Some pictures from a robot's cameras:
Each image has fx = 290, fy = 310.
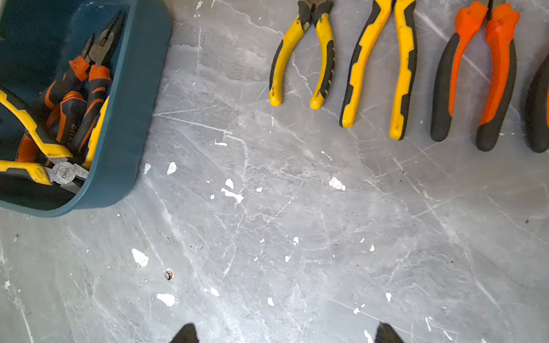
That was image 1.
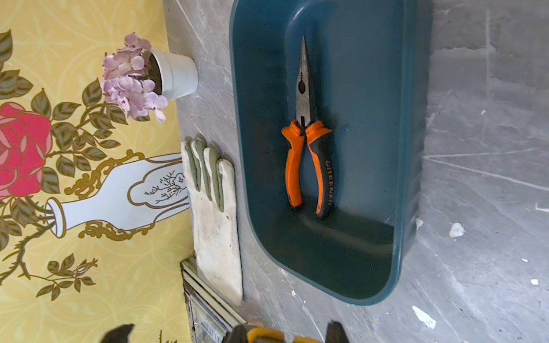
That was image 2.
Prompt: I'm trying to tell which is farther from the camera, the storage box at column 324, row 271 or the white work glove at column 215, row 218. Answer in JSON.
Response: {"estimate": "white work glove"}

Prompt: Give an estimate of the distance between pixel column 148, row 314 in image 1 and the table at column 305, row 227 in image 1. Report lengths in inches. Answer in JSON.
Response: {"estimate_in": 6.8}

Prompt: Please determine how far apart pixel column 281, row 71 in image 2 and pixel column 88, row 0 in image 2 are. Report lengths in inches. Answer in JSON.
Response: {"estimate_in": 13.5}

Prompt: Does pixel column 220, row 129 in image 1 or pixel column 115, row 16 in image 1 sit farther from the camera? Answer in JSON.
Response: {"estimate": "pixel column 115, row 16 in image 1"}

